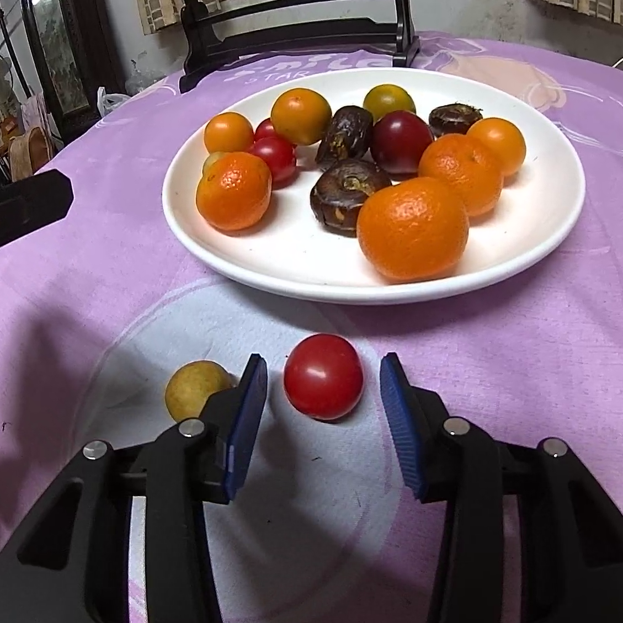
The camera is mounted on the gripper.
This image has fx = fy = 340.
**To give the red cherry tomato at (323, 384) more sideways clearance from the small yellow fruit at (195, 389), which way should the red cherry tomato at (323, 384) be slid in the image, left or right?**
right

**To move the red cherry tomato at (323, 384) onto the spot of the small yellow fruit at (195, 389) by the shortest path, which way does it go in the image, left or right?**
left

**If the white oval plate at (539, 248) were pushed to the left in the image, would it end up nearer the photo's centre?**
yes

